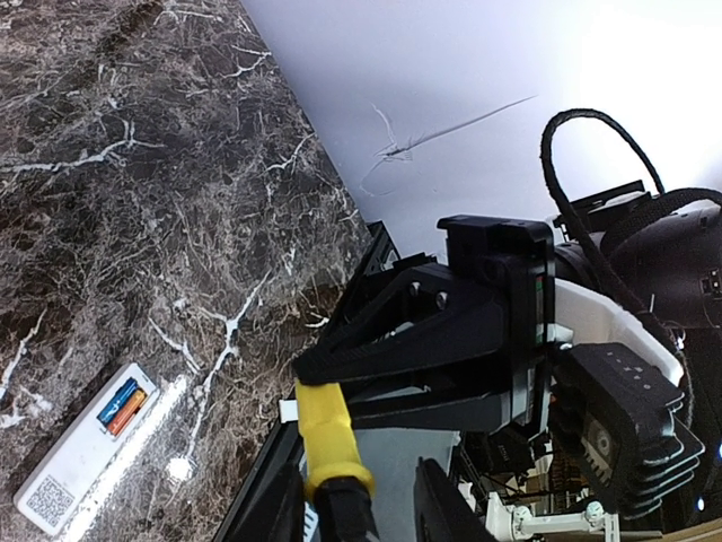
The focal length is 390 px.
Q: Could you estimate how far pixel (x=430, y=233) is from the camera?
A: The depth of pixel (x=430, y=233) is 81.3 centimetres.
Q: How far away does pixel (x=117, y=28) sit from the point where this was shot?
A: The distance between the camera and pixel (x=117, y=28) comes out to 32.8 centimetres.
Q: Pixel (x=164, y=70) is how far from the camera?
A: From the lens, pixel (x=164, y=70) is about 38.7 centimetres away.
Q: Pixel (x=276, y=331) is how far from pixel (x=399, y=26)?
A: The distance from pixel (x=399, y=26) to pixel (x=276, y=331) is 56.5 centimetres.
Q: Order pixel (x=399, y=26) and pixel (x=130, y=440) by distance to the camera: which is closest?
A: Measured from the camera, the closer of pixel (x=399, y=26) and pixel (x=130, y=440) is pixel (x=130, y=440).
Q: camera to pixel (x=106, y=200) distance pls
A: Pixel (x=106, y=200) appears at a camera distance of 29.5 centimetres.
